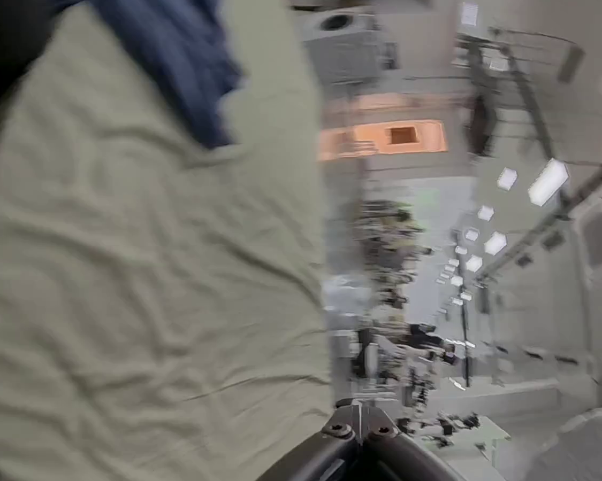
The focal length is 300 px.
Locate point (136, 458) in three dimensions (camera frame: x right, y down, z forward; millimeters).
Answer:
(-217, 249, 274)

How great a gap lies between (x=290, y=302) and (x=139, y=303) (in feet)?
1.761

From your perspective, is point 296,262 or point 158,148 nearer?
point 158,148

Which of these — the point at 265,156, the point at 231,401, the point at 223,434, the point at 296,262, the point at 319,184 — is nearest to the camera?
the point at 223,434

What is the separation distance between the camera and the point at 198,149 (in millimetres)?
457

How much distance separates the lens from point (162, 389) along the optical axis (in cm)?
34.9

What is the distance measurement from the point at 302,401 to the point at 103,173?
0.853 m

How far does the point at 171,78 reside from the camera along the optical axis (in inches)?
14.77

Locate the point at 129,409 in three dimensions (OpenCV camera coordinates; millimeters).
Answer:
(-213, 184, 288)

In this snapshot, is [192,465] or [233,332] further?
[233,332]

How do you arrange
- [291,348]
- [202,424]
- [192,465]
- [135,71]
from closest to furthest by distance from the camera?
[135,71] < [192,465] < [202,424] < [291,348]

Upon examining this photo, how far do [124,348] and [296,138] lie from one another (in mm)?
768

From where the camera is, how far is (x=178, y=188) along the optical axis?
416 mm

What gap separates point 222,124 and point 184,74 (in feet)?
0.427

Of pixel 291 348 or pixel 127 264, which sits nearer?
pixel 127 264

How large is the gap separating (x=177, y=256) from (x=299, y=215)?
1.857 feet

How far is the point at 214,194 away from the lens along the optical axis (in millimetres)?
501

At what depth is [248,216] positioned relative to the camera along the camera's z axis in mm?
616

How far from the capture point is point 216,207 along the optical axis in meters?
0.510

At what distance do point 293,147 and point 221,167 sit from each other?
410mm

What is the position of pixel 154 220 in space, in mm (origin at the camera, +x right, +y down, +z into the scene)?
(-190, -29, 370)

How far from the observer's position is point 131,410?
29.1 cm

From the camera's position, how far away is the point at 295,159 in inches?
35.92
